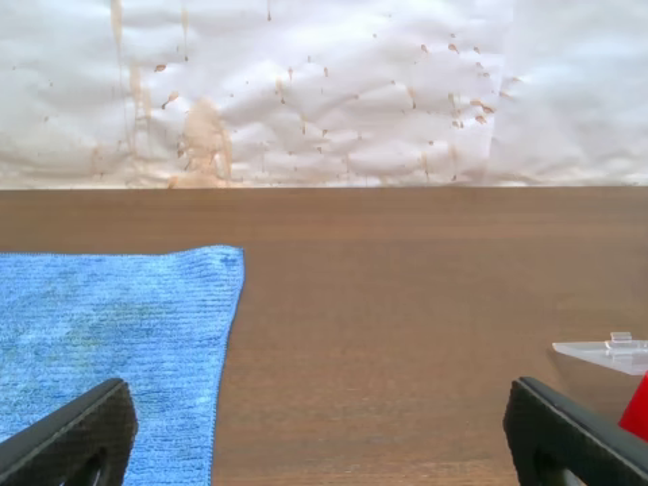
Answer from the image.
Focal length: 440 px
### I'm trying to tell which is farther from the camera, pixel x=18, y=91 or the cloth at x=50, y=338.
Pixel x=18, y=91.

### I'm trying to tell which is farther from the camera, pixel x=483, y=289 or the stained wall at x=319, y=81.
The stained wall at x=319, y=81.

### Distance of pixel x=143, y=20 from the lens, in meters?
0.505 m.

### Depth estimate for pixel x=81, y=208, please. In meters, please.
0.535 m.

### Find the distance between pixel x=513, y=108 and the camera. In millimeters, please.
584 mm.

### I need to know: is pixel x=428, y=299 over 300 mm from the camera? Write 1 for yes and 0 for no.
1

